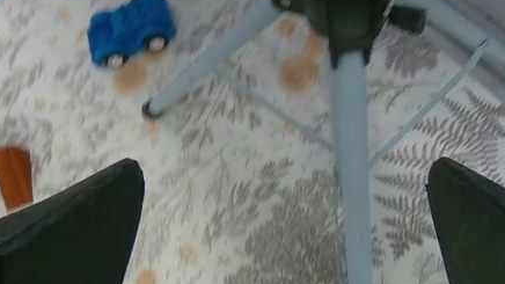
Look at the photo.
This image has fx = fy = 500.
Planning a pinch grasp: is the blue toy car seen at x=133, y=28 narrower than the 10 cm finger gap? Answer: Yes.
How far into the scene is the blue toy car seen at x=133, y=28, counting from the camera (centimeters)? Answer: Seen from the camera, the blue toy car seen at x=133, y=28 lies at a depth of 50.7 cm.
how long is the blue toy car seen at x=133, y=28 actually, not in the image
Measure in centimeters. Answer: The longest measurement of the blue toy car seen at x=133, y=28 is around 9.5 cm.
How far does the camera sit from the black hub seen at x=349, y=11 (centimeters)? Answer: Judging by eye, the black hub seen at x=349, y=11 is 20.8 cm from the camera.
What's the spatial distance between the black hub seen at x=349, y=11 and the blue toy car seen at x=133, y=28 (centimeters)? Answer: Between the black hub seen at x=349, y=11 and the blue toy car seen at x=133, y=28, the distance is 35.3 cm.
